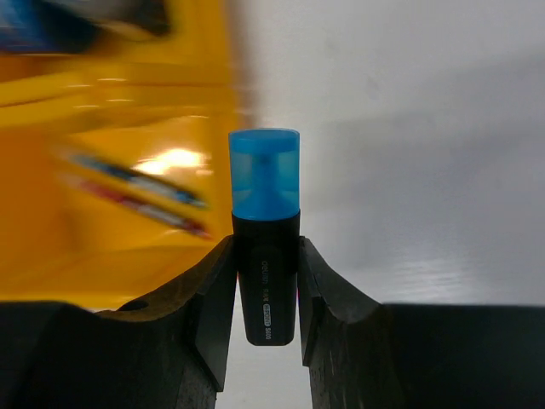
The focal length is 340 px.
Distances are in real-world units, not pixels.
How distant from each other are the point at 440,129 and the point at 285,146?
0.467 ft

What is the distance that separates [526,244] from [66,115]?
0.934 ft

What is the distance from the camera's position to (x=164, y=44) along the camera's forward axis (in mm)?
226

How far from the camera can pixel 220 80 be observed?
0.196 metres

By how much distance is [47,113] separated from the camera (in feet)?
0.565

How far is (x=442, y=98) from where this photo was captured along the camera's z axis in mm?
207

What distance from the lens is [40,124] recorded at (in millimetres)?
178

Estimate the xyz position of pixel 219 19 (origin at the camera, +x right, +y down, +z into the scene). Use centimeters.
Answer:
(-3.6, -10.9, 19.7)

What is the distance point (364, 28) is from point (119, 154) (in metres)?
0.193

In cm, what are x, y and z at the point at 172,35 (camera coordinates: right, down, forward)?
(-7.2, -11.1, 22.1)

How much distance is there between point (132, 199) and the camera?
25.2 cm

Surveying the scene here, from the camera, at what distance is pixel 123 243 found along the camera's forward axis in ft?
0.873

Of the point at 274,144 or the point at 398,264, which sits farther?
the point at 398,264

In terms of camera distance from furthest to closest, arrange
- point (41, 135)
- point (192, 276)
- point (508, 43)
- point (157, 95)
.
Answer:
point (41, 135) > point (508, 43) > point (157, 95) > point (192, 276)

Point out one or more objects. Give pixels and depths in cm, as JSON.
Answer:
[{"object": "blue-capped marker", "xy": [266, 221], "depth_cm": 12.0}]

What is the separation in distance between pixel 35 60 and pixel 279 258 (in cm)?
23.3

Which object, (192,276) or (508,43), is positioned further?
(508,43)

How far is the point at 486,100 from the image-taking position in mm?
203
